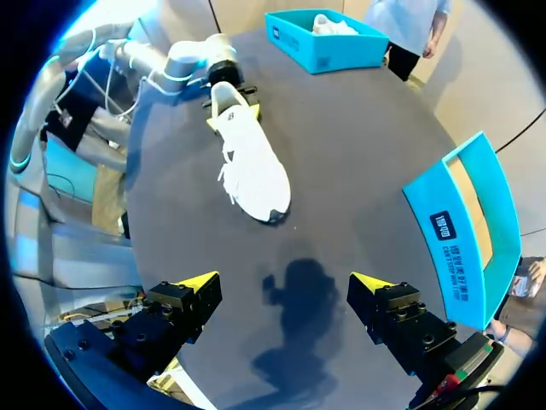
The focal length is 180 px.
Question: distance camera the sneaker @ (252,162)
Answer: Approx. 27.9 cm

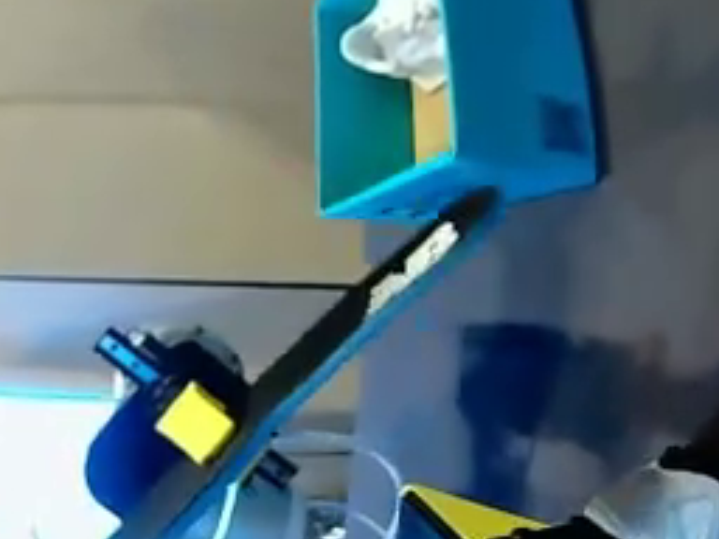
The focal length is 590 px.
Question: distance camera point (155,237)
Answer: Approx. 180.8 cm

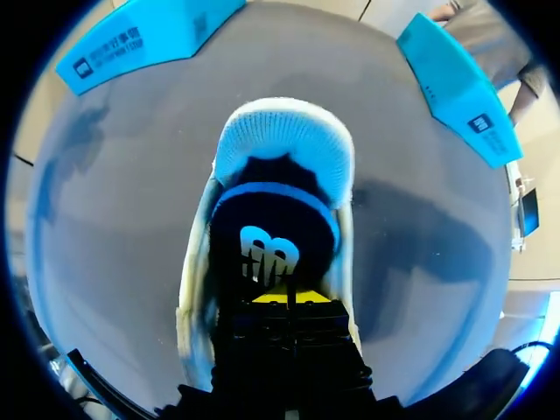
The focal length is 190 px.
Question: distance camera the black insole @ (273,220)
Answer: Approx. 6.8 cm

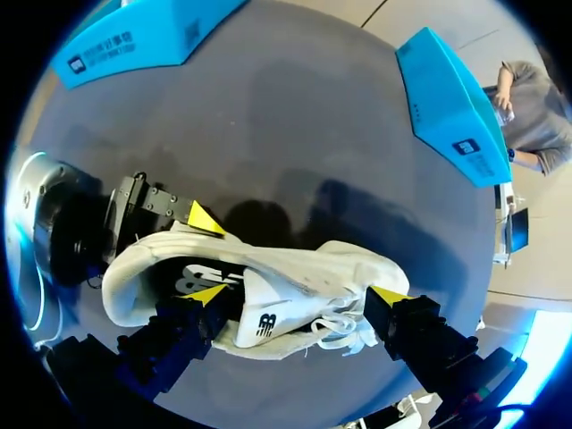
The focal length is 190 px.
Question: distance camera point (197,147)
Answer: Approx. 17.7 cm

